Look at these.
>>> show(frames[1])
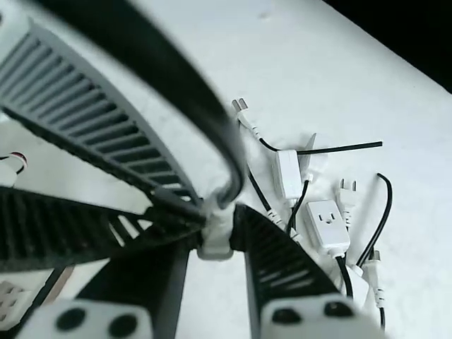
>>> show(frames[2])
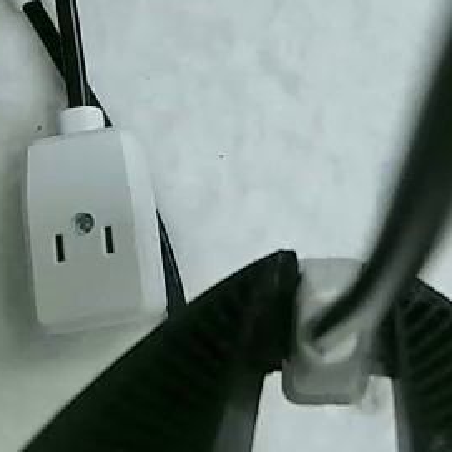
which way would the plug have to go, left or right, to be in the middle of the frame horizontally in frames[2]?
right
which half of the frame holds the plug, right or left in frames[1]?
right
